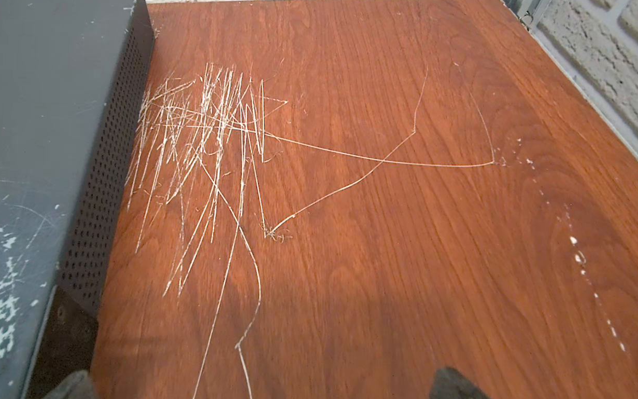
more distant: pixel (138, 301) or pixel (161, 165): pixel (161, 165)
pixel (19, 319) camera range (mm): 119
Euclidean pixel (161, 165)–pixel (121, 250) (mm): 62
